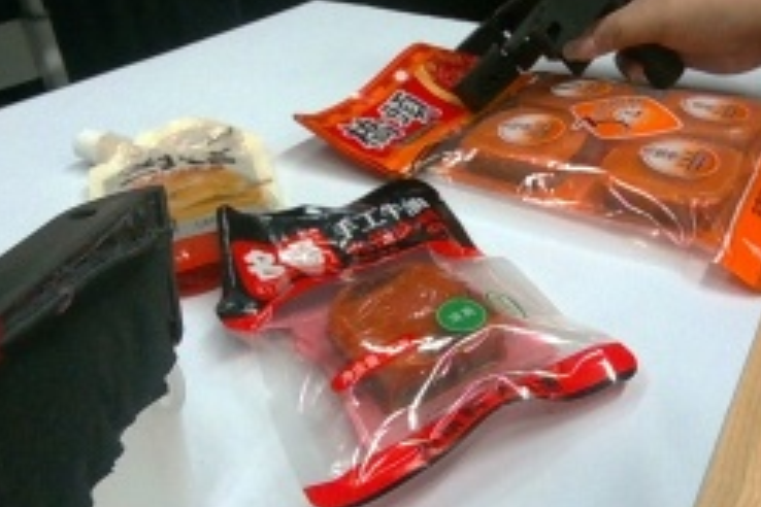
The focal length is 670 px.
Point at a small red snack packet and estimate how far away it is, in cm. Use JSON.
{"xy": [419, 338], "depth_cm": 22.0}
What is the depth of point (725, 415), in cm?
21.6
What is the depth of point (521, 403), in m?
0.224
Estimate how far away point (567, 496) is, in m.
0.192
